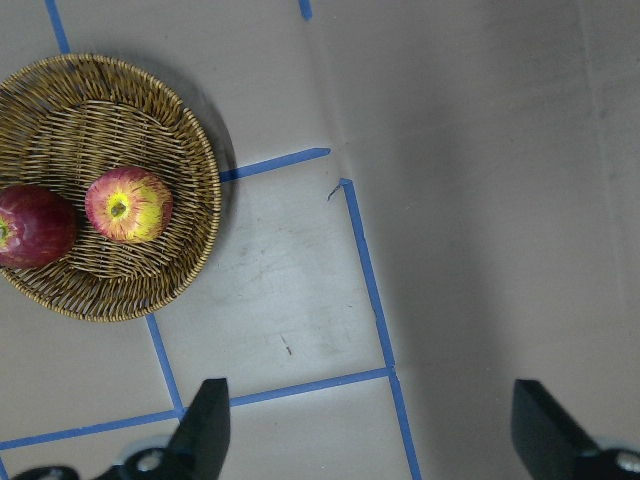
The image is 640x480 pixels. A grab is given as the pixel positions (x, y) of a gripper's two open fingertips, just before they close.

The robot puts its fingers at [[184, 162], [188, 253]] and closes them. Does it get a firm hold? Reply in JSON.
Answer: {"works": false, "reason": "misses"}

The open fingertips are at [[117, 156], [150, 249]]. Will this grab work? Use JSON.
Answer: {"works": true}

